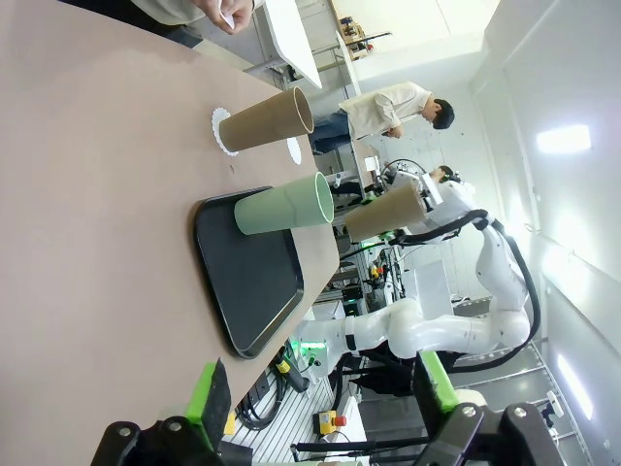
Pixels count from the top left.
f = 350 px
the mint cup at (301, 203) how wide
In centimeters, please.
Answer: roughly 7.0 centimeters
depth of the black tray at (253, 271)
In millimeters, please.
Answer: roughly 629 millimeters
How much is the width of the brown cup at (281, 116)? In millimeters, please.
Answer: roughly 70 millimeters
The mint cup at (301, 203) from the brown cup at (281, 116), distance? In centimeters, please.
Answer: roughly 14.9 centimeters
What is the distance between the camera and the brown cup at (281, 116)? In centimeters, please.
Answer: roughly 55.9 centimeters
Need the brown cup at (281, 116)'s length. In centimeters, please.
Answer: roughly 16.8 centimeters
